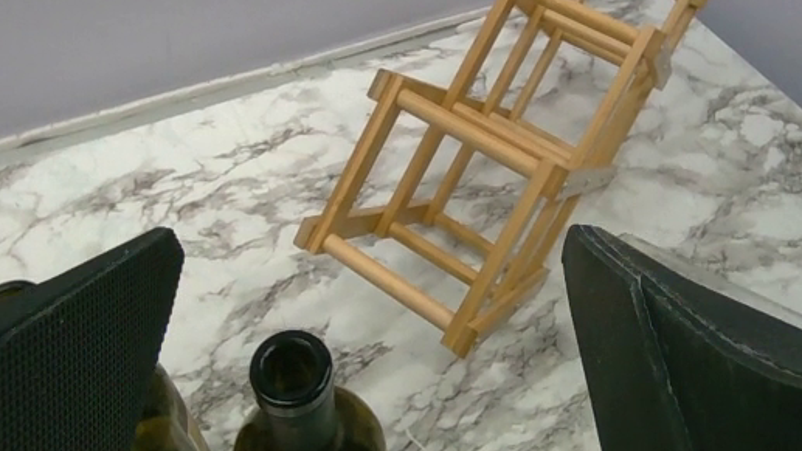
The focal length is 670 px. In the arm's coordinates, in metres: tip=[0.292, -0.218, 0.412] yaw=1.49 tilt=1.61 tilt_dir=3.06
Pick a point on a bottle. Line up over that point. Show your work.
Bottle: pixel (307, 450)
Where the gripper would land: below the image
Error right in the image ~ -0.019 m
Error up in the image ~ 0.009 m
Image right, in the arm's axes = (cos(yaw), sin(yaw)) = (cos(1.49), sin(1.49)) = (0.081, 0.997)
Image up, in the arm's axes = (-sin(yaw), cos(yaw)) = (-0.997, 0.081)
Move = error right * image right + error up * image up = -0.019 * (0.081, 0.997) + 0.009 * (-0.997, 0.081) = (-0.011, -0.018) m
Goal = tip + move = (0.292, -0.218) + (-0.011, -0.018) = (0.281, -0.236) m
Distance to move = sqrt((-0.011)**2 + (-0.018)**2) = 0.021 m
Lined up already (within 0.02 m)? 0.021 >= 0.02, so no
